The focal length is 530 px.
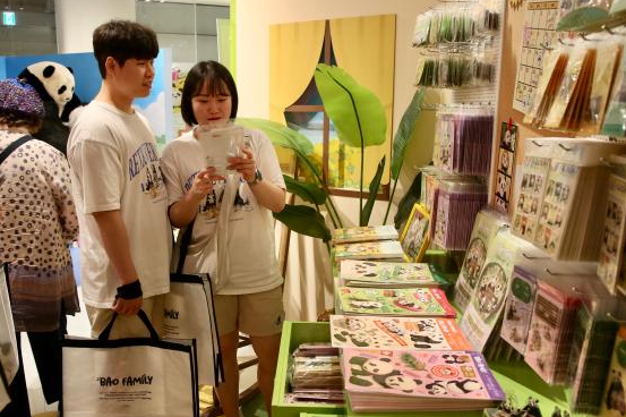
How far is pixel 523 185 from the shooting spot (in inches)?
41.8

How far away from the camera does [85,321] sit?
13.3ft

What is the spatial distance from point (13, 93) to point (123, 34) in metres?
0.96

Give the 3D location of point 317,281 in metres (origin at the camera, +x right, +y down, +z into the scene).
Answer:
(0.03, 0.49, 3.54)

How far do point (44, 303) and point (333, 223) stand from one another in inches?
65.9

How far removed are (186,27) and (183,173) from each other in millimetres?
6285

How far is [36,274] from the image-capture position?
8.03ft

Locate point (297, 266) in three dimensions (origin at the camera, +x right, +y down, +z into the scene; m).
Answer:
(-0.11, 0.40, 3.65)

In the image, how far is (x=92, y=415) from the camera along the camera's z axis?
1.84 m

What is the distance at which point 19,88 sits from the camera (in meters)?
2.46

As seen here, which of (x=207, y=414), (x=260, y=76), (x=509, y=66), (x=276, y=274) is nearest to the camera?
(x=509, y=66)

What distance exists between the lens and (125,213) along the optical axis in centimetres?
184

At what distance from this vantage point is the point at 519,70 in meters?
1.64

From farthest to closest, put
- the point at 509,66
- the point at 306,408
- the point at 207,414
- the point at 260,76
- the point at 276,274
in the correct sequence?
the point at 260,76 → the point at 207,414 → the point at 276,274 → the point at 509,66 → the point at 306,408

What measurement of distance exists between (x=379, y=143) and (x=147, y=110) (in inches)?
109

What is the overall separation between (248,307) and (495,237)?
3.52 ft

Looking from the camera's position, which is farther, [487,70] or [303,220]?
[303,220]

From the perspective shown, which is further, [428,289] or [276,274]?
[276,274]

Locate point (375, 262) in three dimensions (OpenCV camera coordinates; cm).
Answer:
(25, 21, 208)

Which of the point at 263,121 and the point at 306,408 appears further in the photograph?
the point at 263,121

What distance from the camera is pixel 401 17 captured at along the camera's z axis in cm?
299

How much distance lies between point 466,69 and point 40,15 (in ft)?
19.1

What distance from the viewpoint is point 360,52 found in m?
3.15
